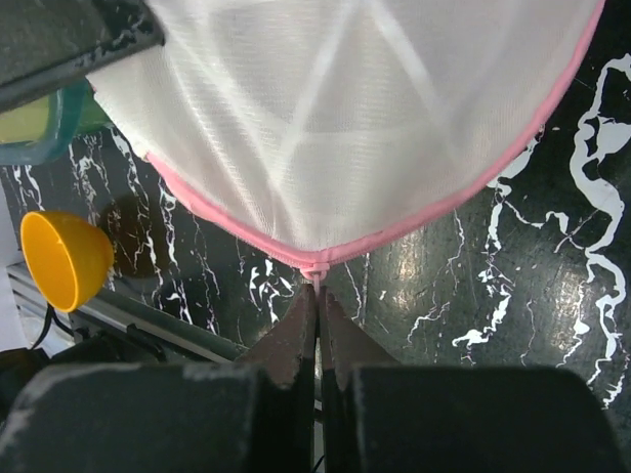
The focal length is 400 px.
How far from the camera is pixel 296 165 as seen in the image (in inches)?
5.15

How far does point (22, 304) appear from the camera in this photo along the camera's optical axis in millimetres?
675

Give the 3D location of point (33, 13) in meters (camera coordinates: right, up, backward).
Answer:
(-0.073, 0.058, -0.105)

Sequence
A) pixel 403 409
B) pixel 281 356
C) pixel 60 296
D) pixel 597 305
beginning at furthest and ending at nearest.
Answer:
pixel 60 296 → pixel 597 305 → pixel 281 356 → pixel 403 409

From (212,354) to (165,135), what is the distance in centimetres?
31.9

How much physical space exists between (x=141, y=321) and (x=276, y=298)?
0.727 ft

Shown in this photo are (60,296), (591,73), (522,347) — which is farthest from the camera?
(60,296)

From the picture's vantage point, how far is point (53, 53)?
0.348 ft

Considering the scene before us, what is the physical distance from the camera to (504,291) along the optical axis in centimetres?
22.5

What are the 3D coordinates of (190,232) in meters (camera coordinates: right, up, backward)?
(-0.115, 0.003, -0.370)

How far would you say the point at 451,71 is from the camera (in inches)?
4.77

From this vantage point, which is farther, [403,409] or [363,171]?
[363,171]

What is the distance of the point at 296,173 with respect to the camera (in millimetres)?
132

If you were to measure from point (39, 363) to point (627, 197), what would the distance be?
1.703 ft

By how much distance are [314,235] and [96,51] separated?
3.30 inches

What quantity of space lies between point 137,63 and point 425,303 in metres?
0.205

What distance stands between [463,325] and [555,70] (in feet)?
0.523

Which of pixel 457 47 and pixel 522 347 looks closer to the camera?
pixel 457 47

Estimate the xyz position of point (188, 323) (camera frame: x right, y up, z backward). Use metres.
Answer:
(-0.130, -0.089, -0.412)

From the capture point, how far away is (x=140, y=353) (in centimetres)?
46.2

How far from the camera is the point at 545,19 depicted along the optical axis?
0.125 m

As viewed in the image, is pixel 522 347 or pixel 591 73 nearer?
pixel 591 73

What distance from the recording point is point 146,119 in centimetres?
12.9
